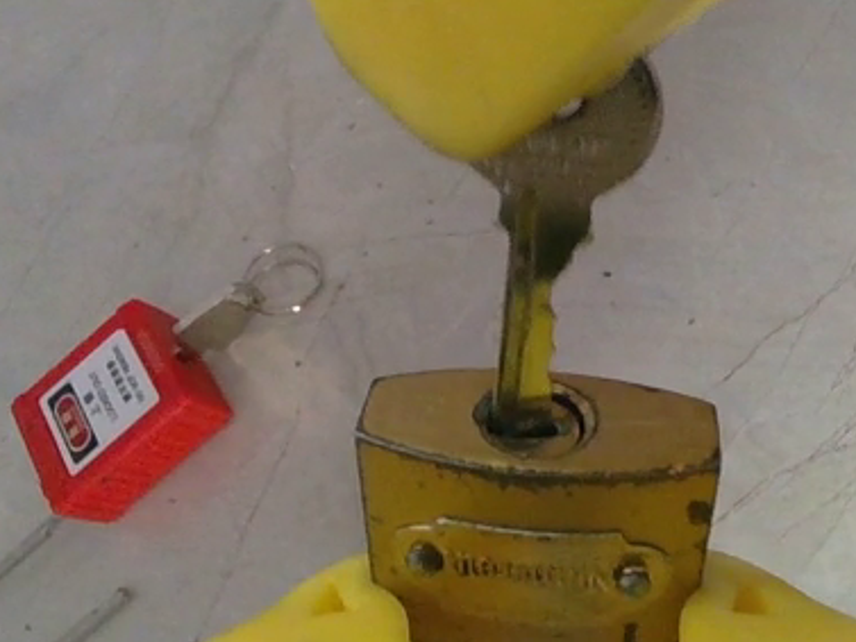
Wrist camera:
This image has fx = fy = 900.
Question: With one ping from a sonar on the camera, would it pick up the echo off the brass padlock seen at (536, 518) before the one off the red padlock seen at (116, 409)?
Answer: yes

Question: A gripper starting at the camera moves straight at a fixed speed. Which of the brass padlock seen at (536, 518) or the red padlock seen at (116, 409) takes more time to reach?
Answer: the red padlock

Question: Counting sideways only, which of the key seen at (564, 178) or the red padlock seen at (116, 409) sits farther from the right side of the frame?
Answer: the red padlock

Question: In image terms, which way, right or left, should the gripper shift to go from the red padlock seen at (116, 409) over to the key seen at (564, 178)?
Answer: right

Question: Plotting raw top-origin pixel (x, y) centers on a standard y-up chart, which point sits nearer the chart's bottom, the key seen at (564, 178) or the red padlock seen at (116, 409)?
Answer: the key

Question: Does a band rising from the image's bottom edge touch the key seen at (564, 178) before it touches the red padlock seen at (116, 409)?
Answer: no

